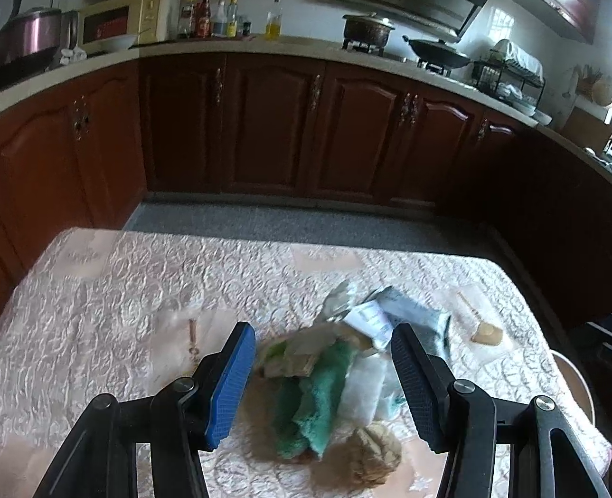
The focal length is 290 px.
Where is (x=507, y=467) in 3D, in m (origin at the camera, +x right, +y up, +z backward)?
(0.213, -0.235, -0.190)

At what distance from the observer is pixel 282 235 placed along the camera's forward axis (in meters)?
1.282

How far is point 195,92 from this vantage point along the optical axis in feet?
3.289

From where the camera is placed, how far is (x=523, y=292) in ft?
4.078

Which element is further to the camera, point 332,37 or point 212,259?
point 332,37

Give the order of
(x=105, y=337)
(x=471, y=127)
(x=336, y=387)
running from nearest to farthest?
(x=336, y=387) < (x=105, y=337) < (x=471, y=127)

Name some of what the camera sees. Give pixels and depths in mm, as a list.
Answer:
- crumpled green wrapper (313,406): 211 mm
- tan paper wad (374,453): 192 mm

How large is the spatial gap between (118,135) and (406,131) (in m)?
1.217

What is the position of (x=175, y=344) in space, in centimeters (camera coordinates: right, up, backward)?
(-14.5, -10.3, -28.6)

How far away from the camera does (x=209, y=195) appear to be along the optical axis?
132.6 centimetres

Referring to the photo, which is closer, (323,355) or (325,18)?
(323,355)

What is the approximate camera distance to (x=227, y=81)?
0.997 meters

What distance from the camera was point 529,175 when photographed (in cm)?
125.4

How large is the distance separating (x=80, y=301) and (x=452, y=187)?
1.633 m

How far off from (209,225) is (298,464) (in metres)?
1.157

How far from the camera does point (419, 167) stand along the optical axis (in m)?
1.341

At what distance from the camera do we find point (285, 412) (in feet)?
0.739

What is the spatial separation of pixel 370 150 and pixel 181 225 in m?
0.910
